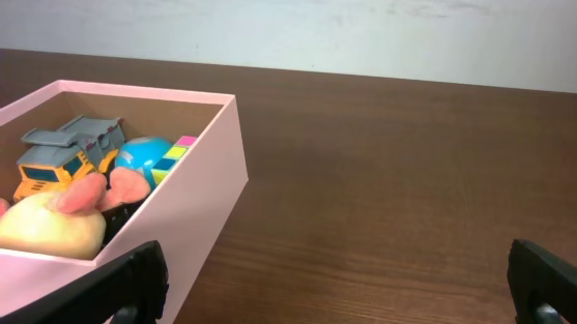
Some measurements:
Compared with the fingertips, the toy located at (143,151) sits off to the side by 17.5 cm left.
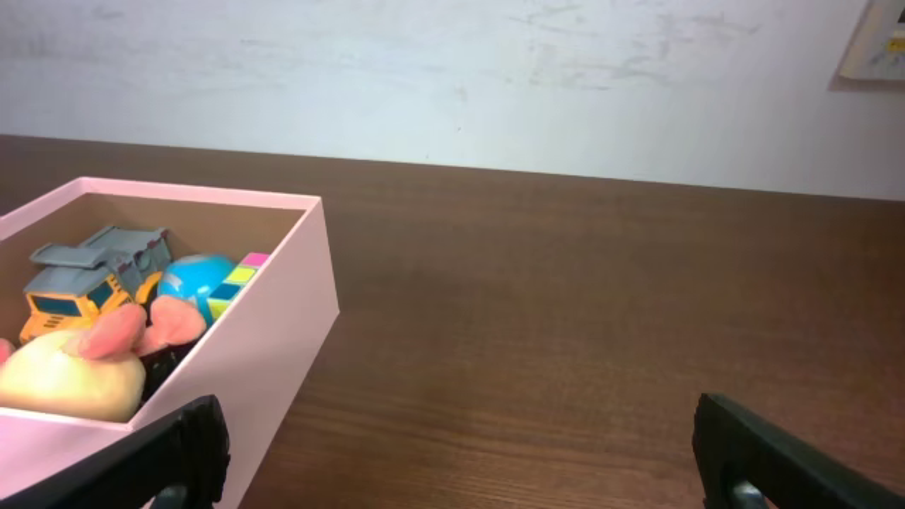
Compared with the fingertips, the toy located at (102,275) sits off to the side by 22.7 cm left.
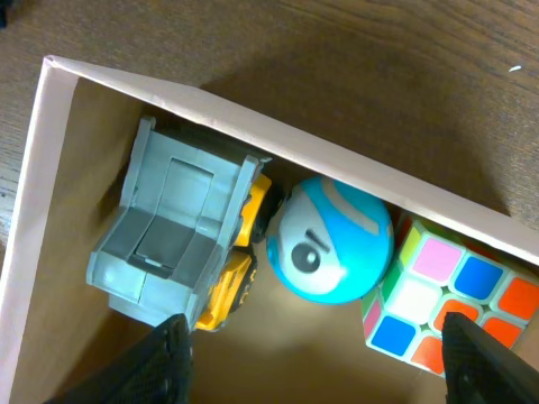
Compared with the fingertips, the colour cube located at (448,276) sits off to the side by 5.7 cm right.
